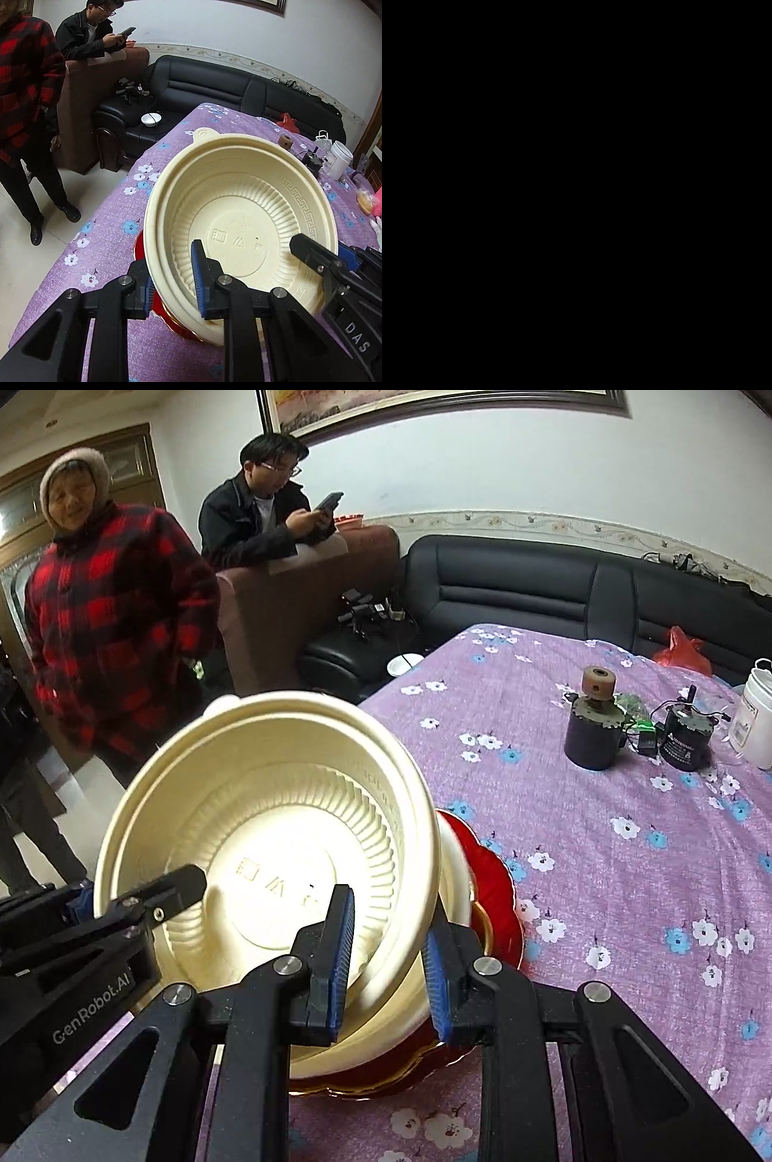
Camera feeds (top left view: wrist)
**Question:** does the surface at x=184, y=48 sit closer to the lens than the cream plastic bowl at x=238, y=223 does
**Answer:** no

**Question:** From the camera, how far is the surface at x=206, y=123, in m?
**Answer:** Looks like 0.508 metres.

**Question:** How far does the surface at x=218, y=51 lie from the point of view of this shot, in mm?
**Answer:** The depth is 1252 millimetres.

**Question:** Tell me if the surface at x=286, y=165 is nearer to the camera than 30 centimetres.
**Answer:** yes

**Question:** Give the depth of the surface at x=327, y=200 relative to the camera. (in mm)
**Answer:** 119 millimetres, roughly.

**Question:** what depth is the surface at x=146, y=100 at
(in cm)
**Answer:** About 126.2 centimetres.

